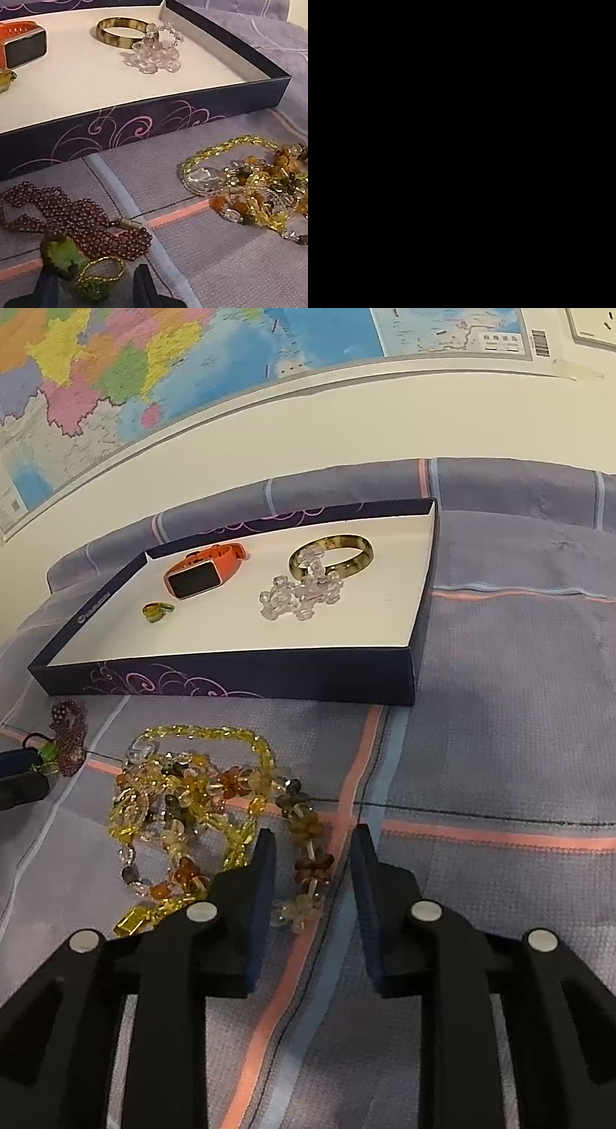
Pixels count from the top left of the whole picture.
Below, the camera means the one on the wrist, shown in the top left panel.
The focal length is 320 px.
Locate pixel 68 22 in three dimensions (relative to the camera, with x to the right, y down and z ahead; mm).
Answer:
(-80, -134, 289)

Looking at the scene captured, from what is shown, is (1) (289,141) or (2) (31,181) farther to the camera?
(1) (289,141)

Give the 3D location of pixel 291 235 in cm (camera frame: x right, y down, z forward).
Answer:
(8.0, 4.3, 16.4)

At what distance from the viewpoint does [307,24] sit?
28.33 inches

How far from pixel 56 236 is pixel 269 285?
4.15 inches

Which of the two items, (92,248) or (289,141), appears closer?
(92,248)

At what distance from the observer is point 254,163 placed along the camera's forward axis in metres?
0.199

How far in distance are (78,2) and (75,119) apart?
0.203 m

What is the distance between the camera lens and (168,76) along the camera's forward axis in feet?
0.838

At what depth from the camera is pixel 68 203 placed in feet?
0.480

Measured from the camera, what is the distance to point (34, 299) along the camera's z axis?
0.272ft

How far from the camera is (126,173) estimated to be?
0.170 m

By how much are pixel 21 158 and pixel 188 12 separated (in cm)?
26.4

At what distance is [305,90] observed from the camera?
0.314m

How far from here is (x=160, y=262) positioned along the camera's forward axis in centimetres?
13.5

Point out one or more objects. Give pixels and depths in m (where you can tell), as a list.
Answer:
- orange watch (5, 44): 0.201 m
- maroon bead necklace (72, 220)
- dark blue tray (144, 131): 0.187 m
- small green-yellow charm (0, 81): 0.193 m
- tortoiseshell bangle (123, 30)
- green beaded ring (100, 276)

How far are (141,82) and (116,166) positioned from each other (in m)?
0.093
